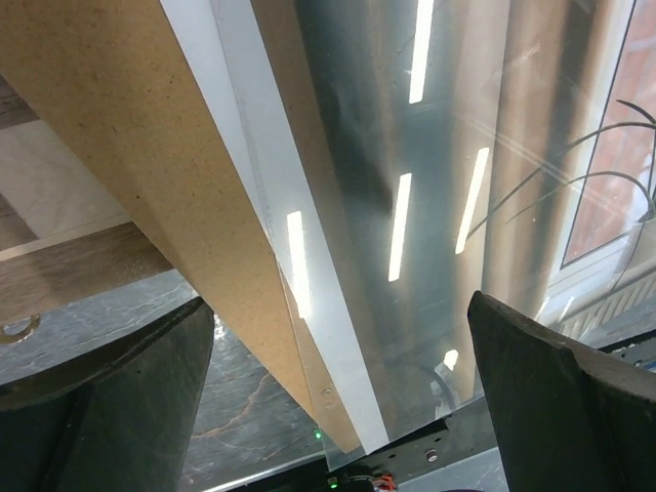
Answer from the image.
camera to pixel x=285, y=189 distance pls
13.3 centimetres
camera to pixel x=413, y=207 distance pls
16.0 centimetres
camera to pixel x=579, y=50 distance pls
13.8 centimetres
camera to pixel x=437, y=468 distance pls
41.6 centimetres
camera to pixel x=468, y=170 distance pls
15.7 centimetres
